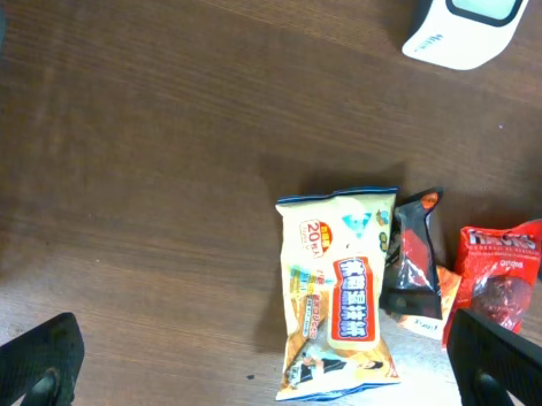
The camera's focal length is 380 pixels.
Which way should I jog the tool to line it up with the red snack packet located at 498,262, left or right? Right
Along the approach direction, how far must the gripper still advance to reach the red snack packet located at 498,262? 260 millimetres
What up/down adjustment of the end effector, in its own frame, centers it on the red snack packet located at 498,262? 164 millimetres down
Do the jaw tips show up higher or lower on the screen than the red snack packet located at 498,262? Lower
